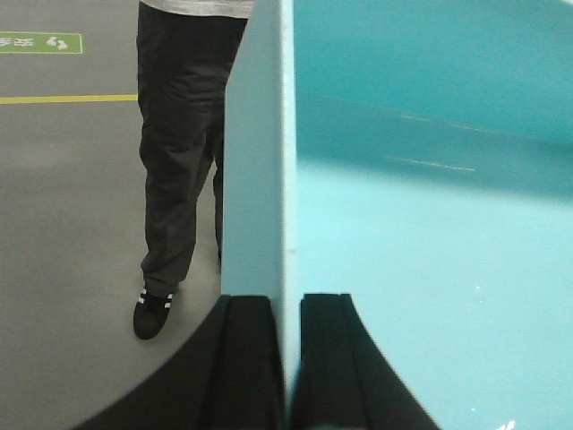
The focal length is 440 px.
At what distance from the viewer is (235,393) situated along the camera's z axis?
78 millimetres

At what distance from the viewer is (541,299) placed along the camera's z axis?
0.832 feet

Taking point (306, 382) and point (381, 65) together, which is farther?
point (381, 65)

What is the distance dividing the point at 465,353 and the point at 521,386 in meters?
0.036

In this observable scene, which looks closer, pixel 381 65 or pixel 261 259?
pixel 261 259

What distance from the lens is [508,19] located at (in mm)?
225

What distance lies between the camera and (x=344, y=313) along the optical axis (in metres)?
0.100

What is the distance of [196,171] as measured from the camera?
102.1 cm

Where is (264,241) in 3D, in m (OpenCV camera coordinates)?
(-0.004, 0.014, 0.135)

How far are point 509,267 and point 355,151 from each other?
0.356 ft

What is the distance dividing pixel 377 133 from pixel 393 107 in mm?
22

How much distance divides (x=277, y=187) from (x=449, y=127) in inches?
7.45

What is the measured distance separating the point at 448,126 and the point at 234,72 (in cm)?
13.6

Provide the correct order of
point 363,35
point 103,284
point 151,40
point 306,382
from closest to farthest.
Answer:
point 306,382 → point 363,35 → point 151,40 → point 103,284

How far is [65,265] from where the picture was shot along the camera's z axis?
1409 millimetres

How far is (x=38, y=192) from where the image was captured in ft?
5.292

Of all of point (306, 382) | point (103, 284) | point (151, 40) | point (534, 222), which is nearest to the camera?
point (306, 382)

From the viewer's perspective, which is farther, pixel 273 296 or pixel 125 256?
pixel 125 256

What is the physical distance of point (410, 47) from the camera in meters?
0.229

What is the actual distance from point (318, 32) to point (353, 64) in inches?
1.25

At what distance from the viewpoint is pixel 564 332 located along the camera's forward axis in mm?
251

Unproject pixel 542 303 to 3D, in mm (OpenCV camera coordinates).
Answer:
(151, 61, 253)

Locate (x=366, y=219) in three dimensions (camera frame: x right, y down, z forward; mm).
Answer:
(49, 13, 240)
